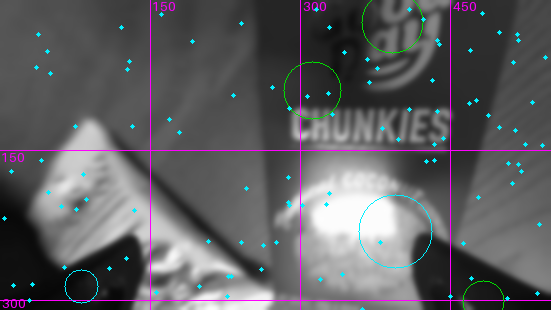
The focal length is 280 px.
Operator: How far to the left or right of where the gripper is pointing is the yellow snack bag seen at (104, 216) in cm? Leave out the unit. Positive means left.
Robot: 10.5
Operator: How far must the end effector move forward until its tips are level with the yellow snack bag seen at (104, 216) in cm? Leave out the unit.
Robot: 6.8
